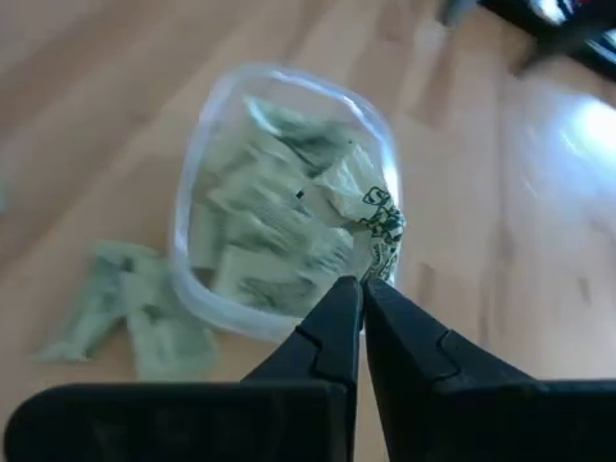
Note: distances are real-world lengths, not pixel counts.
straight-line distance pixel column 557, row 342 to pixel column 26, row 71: 345 mm
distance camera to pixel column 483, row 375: 59 mm
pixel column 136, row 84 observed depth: 251 mm
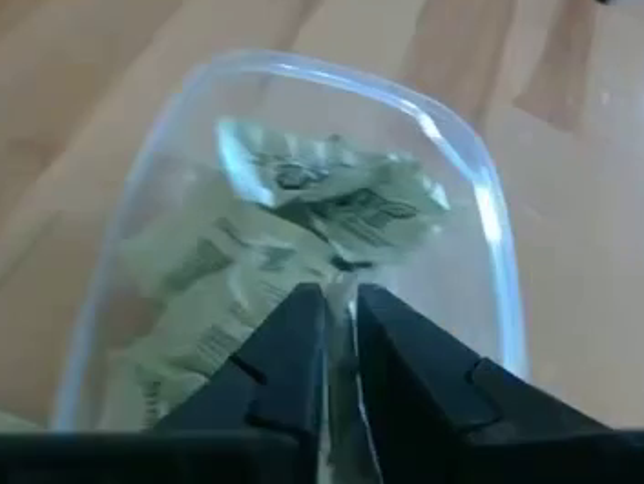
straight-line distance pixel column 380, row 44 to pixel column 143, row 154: 122 mm
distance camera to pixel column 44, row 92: 195 mm
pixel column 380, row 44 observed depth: 258 mm
